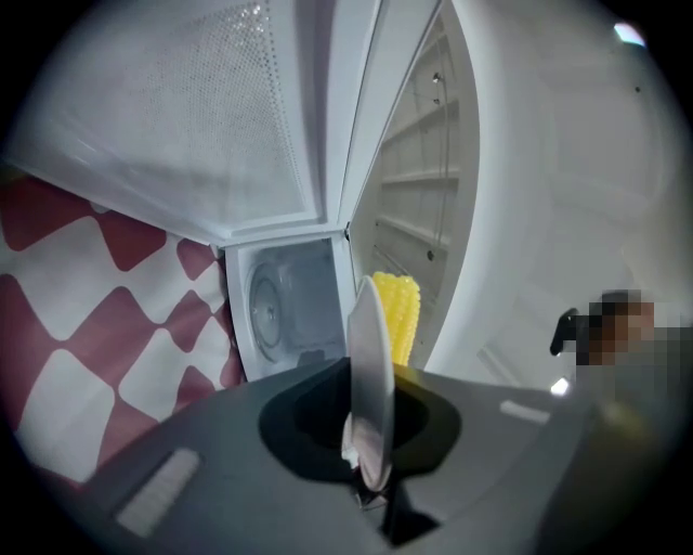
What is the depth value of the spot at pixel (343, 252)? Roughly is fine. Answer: Roughly 0.29 metres
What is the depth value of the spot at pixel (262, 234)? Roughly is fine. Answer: Roughly 0.24 metres
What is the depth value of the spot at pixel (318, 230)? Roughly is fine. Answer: Roughly 0.27 metres
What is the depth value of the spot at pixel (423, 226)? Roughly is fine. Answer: Roughly 3.63 metres
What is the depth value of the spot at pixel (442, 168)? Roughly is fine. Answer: Roughly 2.62 metres
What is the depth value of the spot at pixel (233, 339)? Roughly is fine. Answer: Roughly 0.27 metres
